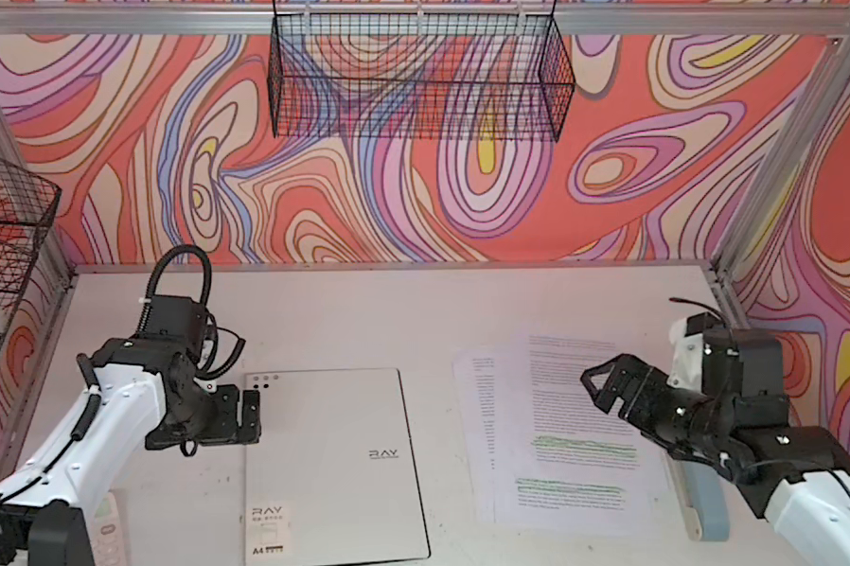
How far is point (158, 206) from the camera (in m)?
1.180
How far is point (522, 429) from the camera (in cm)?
102.3
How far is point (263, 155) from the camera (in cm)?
111.3
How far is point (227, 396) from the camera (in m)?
0.813
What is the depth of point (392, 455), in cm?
99.1
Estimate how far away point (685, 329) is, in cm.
76.4
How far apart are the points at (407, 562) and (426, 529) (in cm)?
5.3
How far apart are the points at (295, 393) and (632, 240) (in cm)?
67.5
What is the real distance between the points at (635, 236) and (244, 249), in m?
0.706
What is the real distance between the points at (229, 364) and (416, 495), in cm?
33.1
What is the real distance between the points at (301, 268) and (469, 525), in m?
0.573
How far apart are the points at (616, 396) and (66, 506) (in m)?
0.544
